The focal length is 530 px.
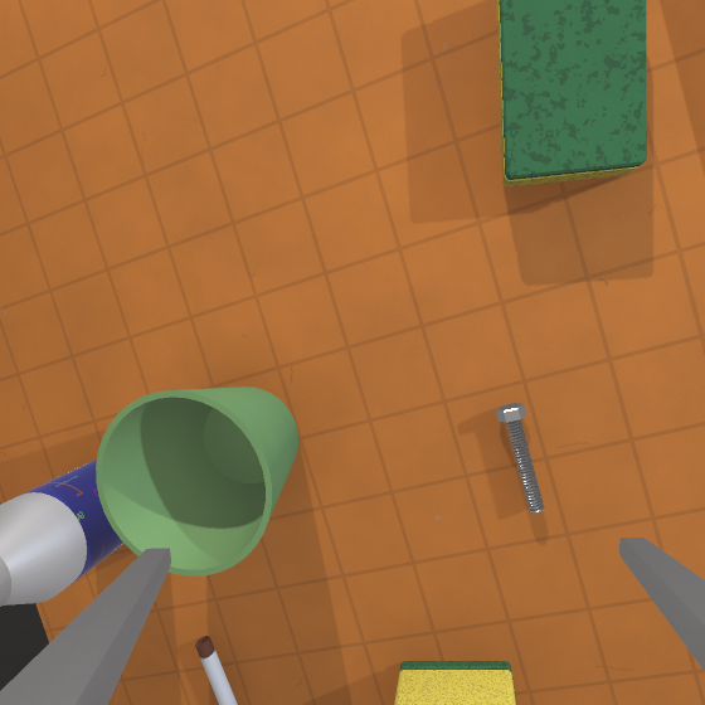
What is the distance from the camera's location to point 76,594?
1.143ft

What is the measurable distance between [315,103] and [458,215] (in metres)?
0.096

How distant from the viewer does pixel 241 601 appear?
324mm

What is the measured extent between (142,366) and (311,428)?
109mm

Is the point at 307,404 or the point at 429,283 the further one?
the point at 307,404

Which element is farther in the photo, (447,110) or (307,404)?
(307,404)

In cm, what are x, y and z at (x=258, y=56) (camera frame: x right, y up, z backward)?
(-5.0, 15.7, -28.2)

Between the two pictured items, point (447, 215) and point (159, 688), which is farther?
point (159, 688)

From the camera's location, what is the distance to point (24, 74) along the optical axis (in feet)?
1.019

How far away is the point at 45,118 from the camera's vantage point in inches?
12.26

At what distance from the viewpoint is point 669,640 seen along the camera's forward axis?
275 mm

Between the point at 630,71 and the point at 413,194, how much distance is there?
106mm

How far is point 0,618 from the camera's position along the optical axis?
133.4cm

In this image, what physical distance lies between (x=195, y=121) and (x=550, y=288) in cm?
21.1

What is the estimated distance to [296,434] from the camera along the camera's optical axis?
0.298 m

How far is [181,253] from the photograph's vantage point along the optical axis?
304 mm

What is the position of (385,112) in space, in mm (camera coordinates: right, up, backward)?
(17, 123, -272)
